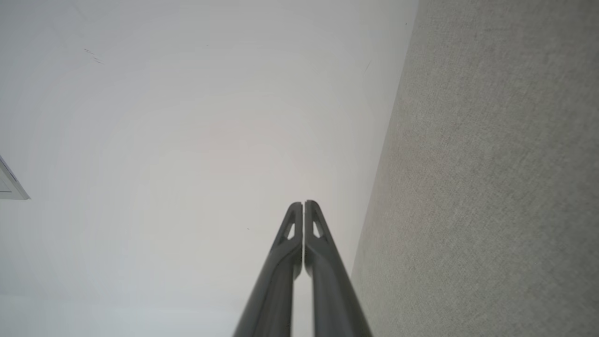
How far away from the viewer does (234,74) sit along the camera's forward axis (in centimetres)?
33.7

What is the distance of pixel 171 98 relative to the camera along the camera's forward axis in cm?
33.9

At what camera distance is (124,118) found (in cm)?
34.5

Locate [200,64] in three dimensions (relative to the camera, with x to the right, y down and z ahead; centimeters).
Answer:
(-14.1, -14.9, 33.1)

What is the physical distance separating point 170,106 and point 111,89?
0.291 feet

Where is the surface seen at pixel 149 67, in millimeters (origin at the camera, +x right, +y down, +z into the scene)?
(-214, -144, 327)

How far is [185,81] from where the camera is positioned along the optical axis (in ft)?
1.098

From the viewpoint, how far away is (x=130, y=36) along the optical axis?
0.316m

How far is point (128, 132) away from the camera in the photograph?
1.154 feet

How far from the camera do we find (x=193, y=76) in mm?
334

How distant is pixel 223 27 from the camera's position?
12.78 inches

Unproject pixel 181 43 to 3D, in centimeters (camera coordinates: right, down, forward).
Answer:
(-16.6, -17.7, 32.5)

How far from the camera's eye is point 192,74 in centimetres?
33.3
